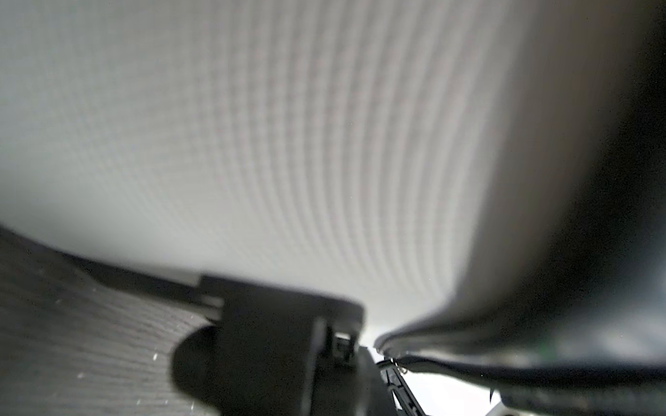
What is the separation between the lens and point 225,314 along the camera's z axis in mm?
64

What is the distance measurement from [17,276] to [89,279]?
0.067 feet

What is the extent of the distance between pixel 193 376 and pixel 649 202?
76 millimetres

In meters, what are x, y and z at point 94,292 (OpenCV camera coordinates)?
(-0.070, 0.023, 0.091)

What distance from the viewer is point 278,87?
0.125ft

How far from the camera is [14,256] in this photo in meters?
0.067

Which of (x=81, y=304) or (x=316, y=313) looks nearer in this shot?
(x=316, y=313)

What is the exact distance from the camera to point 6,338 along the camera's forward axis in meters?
0.068

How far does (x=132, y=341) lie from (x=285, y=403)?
0.078 metres

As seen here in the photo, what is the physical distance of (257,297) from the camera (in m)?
0.063

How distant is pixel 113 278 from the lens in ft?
0.312

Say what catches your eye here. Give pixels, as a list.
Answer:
- white shell (231,106)

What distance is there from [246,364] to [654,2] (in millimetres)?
72

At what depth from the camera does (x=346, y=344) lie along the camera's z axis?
2.73 inches

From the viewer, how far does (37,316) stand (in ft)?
0.245

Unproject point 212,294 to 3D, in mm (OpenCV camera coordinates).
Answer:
(-25, 17, 67)

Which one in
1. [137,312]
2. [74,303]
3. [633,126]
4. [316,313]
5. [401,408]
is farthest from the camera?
[401,408]

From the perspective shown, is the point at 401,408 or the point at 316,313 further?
the point at 401,408
